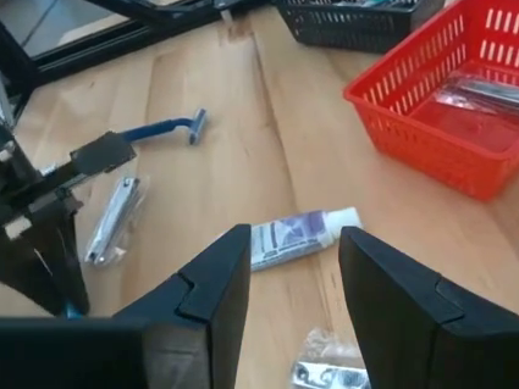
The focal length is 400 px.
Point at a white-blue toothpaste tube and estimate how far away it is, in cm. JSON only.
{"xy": [291, 237], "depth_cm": 25.0}
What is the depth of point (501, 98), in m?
0.28
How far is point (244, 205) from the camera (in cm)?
29.9
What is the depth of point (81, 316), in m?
0.27
